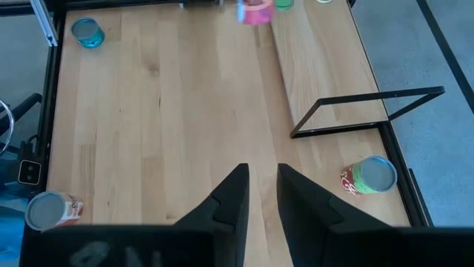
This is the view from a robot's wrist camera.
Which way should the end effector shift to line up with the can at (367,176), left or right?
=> right
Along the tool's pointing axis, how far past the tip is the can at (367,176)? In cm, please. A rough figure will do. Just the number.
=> 27
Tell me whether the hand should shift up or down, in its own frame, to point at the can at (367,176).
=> down
